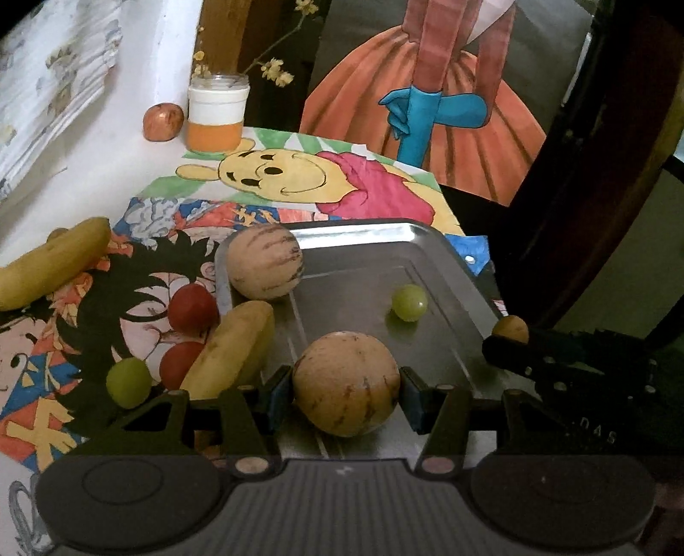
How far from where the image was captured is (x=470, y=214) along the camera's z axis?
81.3cm

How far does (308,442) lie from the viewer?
15.4 cm

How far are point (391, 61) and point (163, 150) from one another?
0.494 meters

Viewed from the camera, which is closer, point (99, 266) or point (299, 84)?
point (99, 266)

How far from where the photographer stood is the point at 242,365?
13.5 cm

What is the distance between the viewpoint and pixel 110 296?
181 millimetres

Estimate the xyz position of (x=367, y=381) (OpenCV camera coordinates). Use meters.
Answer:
(0.009, 0.035, 0.126)

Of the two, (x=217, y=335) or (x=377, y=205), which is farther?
(x=377, y=205)

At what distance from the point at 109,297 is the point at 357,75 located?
0.637 m

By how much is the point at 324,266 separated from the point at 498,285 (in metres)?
0.908

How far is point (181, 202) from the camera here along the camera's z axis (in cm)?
26.3

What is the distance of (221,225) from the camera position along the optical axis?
0.261 m

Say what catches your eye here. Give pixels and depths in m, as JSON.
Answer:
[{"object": "green grape", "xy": [409, 303], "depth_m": 0.217}, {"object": "jar", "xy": [218, 113], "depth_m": 0.333}, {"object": "reddish apple", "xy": [163, 121], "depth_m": 0.348}, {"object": "striped tan melon", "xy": [346, 383], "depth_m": 0.125}, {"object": "bench", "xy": [86, 171], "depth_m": 0.277}, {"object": "banana", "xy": [233, 349], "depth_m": 0.137}]

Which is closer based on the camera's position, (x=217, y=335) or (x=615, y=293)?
(x=217, y=335)

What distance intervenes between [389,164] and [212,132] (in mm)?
276

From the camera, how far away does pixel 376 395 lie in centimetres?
12.5

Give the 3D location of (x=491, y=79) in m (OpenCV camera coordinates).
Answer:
(0.336, -0.496, 0.541)

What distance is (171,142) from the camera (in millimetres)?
380
